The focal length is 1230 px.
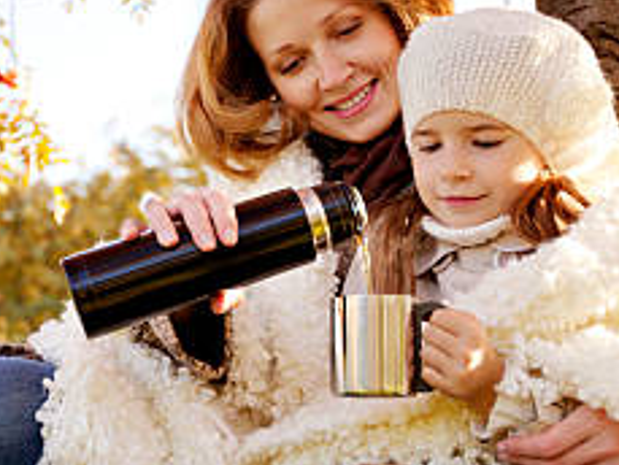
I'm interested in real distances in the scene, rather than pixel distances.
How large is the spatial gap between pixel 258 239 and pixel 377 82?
756 mm

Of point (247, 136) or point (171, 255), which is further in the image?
point (247, 136)

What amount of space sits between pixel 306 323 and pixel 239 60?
791mm

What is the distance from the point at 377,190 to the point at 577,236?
1.75 ft

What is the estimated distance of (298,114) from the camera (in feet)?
9.18

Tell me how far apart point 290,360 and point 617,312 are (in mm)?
625

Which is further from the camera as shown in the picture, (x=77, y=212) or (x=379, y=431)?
(x=77, y=212)

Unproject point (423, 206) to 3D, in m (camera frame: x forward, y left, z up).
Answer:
(2.50, -0.23, 0.05)

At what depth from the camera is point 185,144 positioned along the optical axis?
3.08 meters

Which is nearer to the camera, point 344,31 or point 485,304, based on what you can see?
point 485,304

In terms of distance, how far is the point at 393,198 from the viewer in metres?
2.56

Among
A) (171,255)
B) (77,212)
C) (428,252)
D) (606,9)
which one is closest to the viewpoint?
(171,255)

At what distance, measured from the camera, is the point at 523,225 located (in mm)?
2318

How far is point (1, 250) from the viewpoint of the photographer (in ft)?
48.5

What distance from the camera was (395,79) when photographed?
2.67 metres

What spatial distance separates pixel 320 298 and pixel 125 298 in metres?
0.52

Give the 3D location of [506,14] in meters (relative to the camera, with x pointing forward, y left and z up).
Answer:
(2.35, -0.37, 0.41)

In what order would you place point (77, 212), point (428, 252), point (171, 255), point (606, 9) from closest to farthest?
point (171, 255) < point (428, 252) < point (606, 9) < point (77, 212)

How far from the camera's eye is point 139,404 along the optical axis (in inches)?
89.6

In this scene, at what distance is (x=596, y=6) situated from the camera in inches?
125

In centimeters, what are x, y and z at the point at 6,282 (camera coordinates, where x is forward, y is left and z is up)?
(1519, 379, -63)

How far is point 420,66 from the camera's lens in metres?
2.35

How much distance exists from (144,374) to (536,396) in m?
0.72
